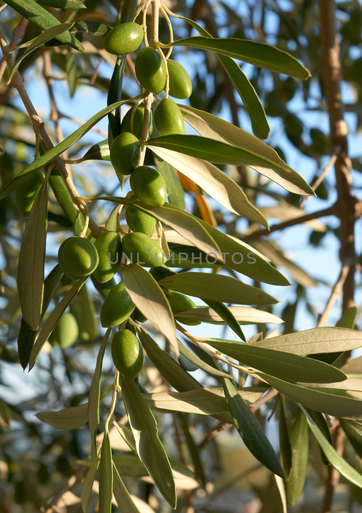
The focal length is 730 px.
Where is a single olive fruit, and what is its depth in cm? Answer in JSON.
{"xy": [107, 255], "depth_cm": 30.1}
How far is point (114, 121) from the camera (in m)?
0.33
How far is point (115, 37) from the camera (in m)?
0.31
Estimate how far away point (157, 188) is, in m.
0.29
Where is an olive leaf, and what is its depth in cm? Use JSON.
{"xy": [34, 260], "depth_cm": 31.4}
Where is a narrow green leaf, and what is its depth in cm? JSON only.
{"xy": [232, 158], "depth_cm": 27.5}
